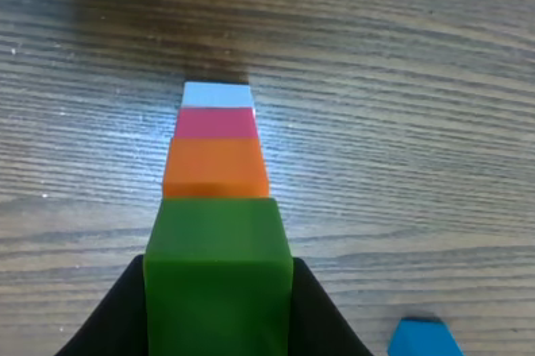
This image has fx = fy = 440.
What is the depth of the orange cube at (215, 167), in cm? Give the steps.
Actual span ≈ 2.6 cm
Edge pixels: (166, 167), (265, 167)
Apparent span = 265 − 166 = 99 px
Depth = focal length × actual span / apparent span = 440 × 2.6 / 99 = 11.6 cm
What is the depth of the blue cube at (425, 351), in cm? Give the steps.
Actual span ≈ 3.5 cm
Edge pixels: (388, 351), (461, 351)
Apparent span = 461 − 388 = 73 px
Depth = focal length × actual span / apparent span = 440 × 3.5 / 73 = 21.1 cm
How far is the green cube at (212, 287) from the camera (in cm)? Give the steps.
Actual span ≈ 2.7 cm
Edge pixels: (146, 287), (291, 287)
Apparent span = 291 − 146 = 145 px
Depth = focal length × actual span / apparent span = 440 × 2.7 / 145 = 8.2 cm
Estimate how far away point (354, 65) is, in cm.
17.3
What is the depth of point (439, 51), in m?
0.172
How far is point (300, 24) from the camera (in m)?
0.167
